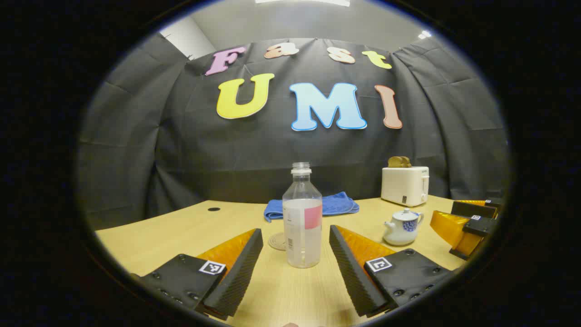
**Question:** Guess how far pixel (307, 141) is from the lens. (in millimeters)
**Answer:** 640 millimeters.

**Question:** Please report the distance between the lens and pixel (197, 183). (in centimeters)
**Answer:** 69 centimeters.

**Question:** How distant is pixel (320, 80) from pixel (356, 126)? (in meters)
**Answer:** 0.34 meters.

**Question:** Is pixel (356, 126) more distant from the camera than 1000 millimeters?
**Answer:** Nope.

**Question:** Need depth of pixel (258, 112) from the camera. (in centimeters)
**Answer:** 66 centimeters.

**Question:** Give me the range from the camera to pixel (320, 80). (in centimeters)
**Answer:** 64 centimeters.

